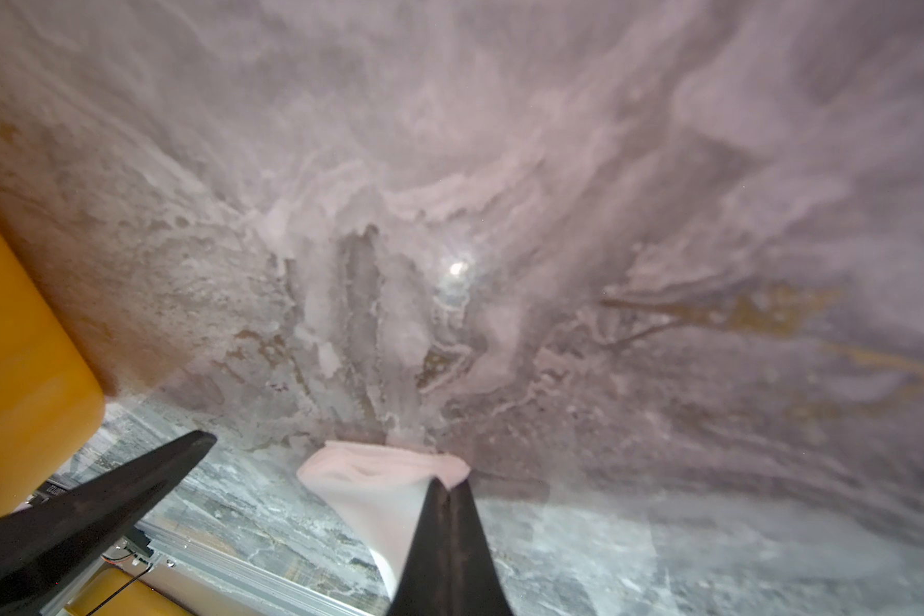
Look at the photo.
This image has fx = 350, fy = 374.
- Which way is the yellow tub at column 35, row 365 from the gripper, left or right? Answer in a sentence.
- I'd say left.
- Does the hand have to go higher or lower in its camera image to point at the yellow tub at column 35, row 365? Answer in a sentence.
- It's up.
